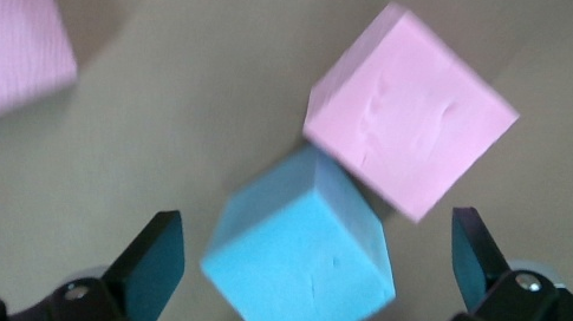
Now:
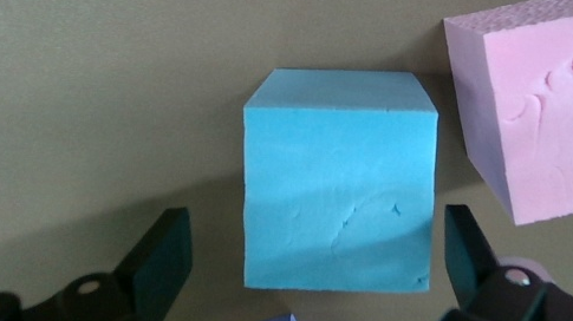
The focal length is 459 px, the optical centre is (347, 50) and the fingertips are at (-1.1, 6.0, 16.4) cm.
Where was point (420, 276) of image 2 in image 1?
[383, 291]
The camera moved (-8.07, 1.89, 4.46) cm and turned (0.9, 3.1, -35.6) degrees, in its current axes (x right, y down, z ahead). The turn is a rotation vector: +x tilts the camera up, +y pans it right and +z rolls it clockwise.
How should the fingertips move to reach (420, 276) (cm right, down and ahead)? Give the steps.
In image 1: (383, 291)
Lens distortion: small
Corrected for the turn = (383, 291) rotated by (-0.9, -3.1, 35.6) degrees = (209, 269)
Parallax in x = 209 - 420 = -211 px
Pixels from centre = 209 - 347 = -138 px
Depth = (focal length × move right - pixels from centre × move ahead) / parallax = (459 × (-8.07) - (-138) × 4.46) / (-211) = (-3704.13 - (-615.48)) / (-211) = -3088.65 / (-211) = 14.6 cm
Right of the camera = (x - centre x) × depth / focal length = (420 - 347) × 14.6 / 459 = 2.3 cm
Down from the camera = (y - centre y) × depth / focal length = (276 - 50) × 14.6 / 459 = 7.2 cm
Offset = (right, down, depth) - fingertips = (2.3, 7.2, 14.6) - (-1.1, 6.0, 16.4) = (3.4, 1.2, -1.8) cm
Between the fingers? maybe
